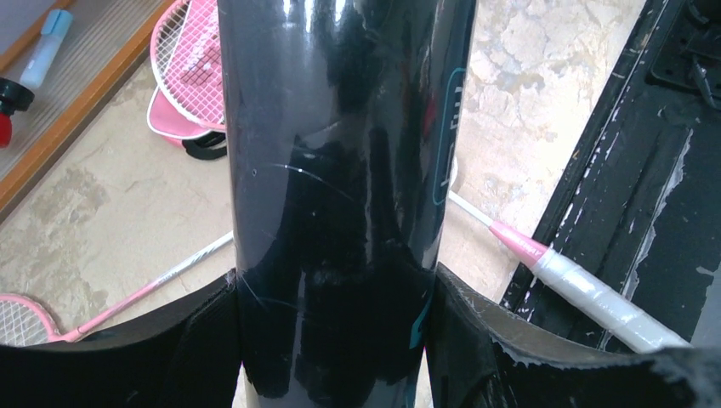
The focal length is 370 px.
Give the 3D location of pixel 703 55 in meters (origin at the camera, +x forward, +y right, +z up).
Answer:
(0.338, 0.315, 0.142)

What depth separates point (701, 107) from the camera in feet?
1.07

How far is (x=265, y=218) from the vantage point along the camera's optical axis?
90 millimetres

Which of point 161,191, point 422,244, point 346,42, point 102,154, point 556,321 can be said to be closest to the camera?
point 346,42

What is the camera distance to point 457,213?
333mm

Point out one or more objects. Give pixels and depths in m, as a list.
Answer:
- black tube (332, 170): 0.082 m

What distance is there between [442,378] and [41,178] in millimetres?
515

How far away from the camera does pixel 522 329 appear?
0.09m

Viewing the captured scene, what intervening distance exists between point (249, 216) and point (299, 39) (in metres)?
0.04

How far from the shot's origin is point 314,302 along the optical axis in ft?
0.31

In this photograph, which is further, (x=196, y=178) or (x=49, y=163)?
(x=49, y=163)

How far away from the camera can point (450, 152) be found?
0.10 m

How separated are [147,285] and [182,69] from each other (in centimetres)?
24.3

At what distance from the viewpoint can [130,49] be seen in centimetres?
44.9

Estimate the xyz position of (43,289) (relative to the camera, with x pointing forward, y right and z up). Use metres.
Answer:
(0.372, -0.332, -0.084)

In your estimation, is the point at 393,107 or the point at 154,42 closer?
the point at 393,107

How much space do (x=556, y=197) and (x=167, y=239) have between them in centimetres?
37.8

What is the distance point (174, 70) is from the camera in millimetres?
418
